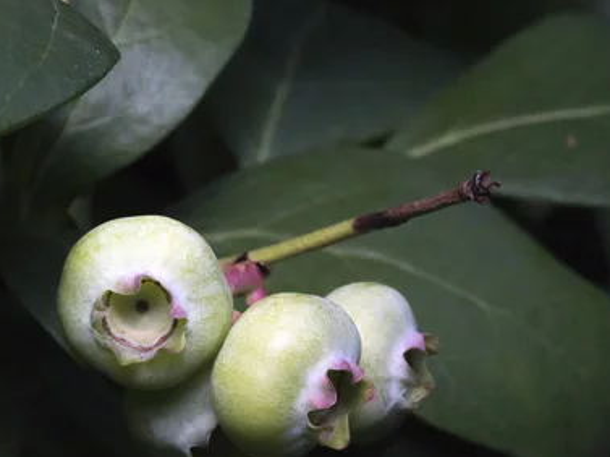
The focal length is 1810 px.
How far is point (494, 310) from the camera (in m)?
0.154
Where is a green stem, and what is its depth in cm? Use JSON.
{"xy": [368, 222], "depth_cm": 12.0}
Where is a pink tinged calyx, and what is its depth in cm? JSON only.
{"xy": [139, 321], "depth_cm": 12.0}
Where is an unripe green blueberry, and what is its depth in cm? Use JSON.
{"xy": [144, 302], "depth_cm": 12.0}
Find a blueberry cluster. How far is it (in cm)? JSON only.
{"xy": [232, 352], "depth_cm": 11.8}
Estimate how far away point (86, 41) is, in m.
0.126
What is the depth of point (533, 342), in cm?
15.4
